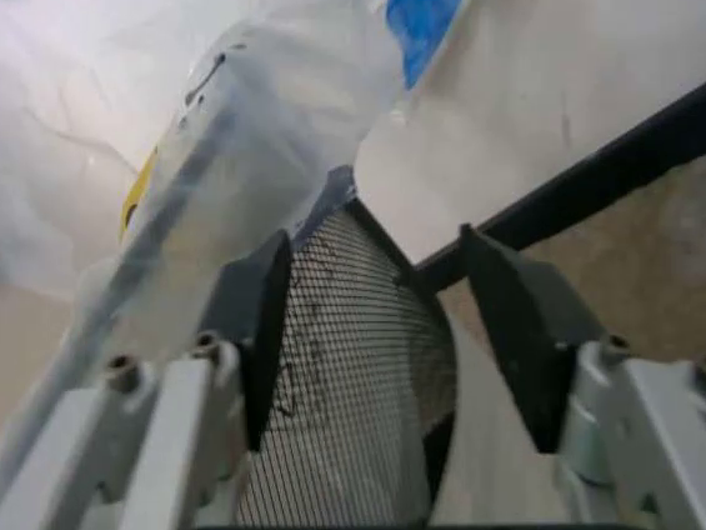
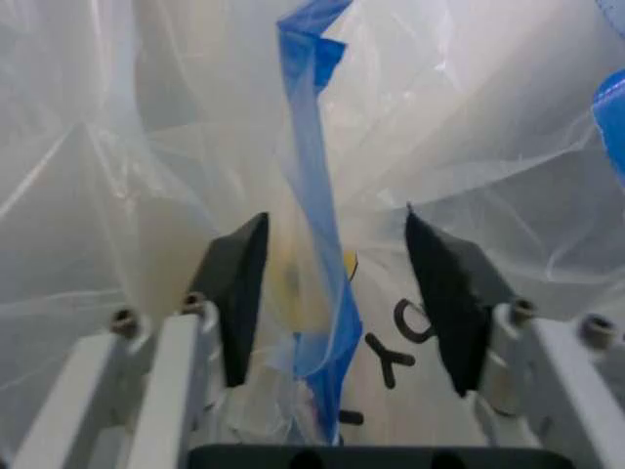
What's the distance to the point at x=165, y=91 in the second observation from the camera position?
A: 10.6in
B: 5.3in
A

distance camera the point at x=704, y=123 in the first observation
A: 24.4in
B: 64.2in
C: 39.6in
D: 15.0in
D

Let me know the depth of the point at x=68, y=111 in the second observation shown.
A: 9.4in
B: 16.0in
A

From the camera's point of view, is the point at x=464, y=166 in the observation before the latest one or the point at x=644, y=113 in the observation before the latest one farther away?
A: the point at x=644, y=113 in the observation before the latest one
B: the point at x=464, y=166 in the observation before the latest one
B

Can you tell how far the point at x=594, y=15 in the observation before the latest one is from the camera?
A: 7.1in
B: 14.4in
B

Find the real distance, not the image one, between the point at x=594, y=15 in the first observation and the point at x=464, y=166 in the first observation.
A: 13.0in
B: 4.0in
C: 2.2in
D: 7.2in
D

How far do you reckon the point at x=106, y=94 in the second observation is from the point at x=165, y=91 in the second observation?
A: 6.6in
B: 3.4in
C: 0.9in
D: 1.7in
D

